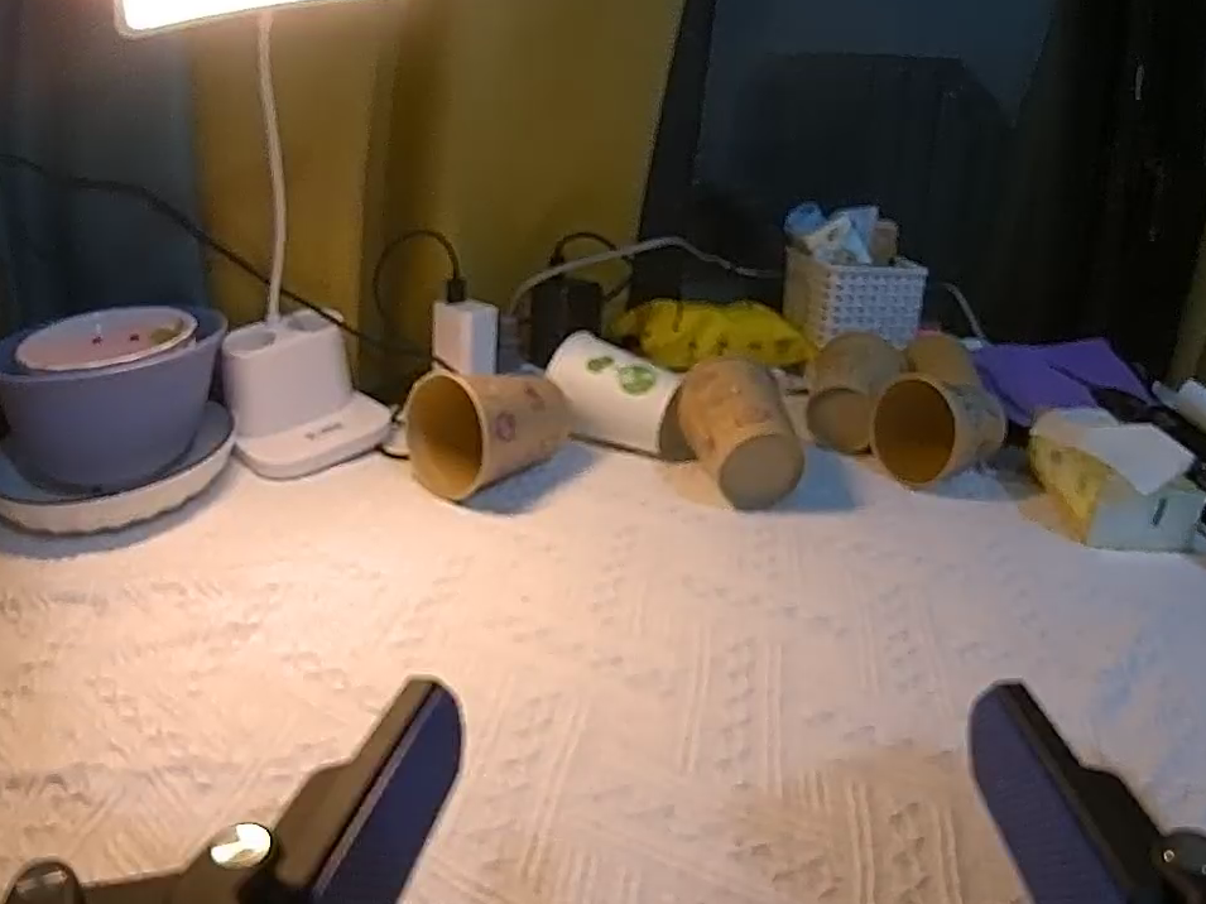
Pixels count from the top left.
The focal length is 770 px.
In a mirror-image copy of the picture, is the brown cup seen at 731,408 farther right than the white desk lamp?
[A] no
[B] yes
A
Using only one horizontal arrow key, which one, left or right, walks a crosshair from the white desk lamp onto the brown cup?
[A] left
[B] right
B
If a hook dragged the plate seen at 163,493 horizontally until it lined up with the picture's centre, would it move right or left?
[A] right
[B] left
A
